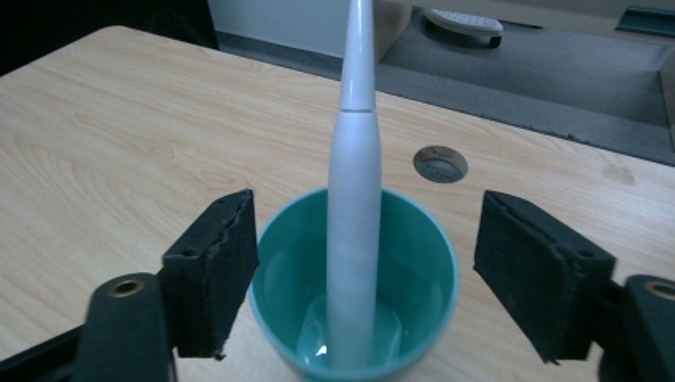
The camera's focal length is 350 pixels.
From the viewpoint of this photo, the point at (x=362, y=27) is one hundred thirty-seven millimetres away.
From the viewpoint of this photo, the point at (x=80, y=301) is two hundred forty millimetres away.
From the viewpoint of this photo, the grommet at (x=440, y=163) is three hundred twenty-five millimetres away.
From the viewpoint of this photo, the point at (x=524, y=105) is one thousand three hundred forty-eight millimetres away.
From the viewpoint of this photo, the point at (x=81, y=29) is one thousand seventy-two millimetres away.
